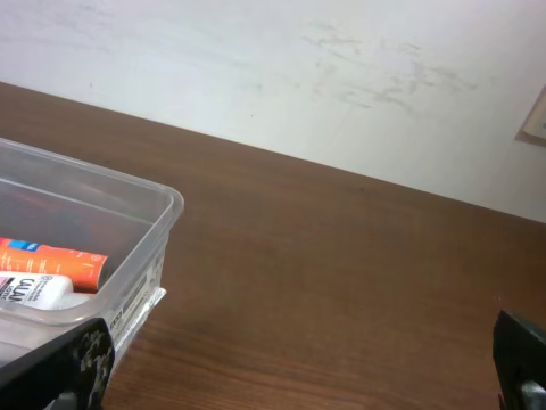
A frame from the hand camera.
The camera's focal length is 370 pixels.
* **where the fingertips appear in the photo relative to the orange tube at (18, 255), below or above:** below
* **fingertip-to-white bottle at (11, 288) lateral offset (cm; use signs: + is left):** +18
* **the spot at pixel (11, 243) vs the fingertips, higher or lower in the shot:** higher
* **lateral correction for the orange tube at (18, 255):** left
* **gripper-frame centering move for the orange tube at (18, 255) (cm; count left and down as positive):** +20, +8
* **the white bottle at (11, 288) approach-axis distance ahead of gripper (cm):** 12
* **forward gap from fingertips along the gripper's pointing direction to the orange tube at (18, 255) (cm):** 16
